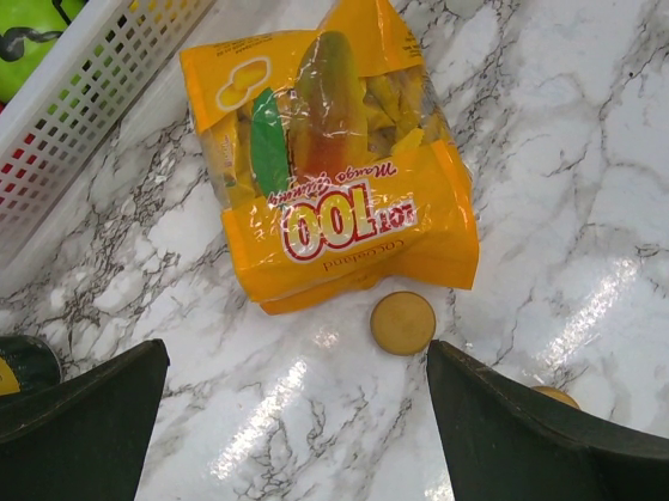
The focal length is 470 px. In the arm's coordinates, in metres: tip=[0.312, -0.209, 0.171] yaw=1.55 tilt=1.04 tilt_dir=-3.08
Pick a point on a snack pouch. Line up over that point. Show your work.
Snack pouch: pixel (341, 182)
Going straight down, the gripper lands at: (340, 359)
Offset right in the picture ≈ 0.009 m
Offset up in the picture ≈ 0.086 m
Picture right, in the arm's axes = (cos(yaw), sin(yaw)) = (cos(1.55), sin(1.55)) = (0.021, 1.000)
Picture up, in the arm's axes = (-sin(yaw), cos(yaw)) = (-1.000, 0.021)
Move = offset right × picture right + offset up × picture up = 0.009 × (0.021, 1.000) + 0.086 × (-1.000, 0.021) = (-0.086, 0.011) m
Goal = tip + move = (0.312, -0.209) + (-0.086, 0.011) = (0.226, -0.198) m
Length of the move = √((-0.086)² + 0.011²) = 0.087 m
Lined up to begin with (within 0.02 m)? 0.087 ≥ 0.02, so no
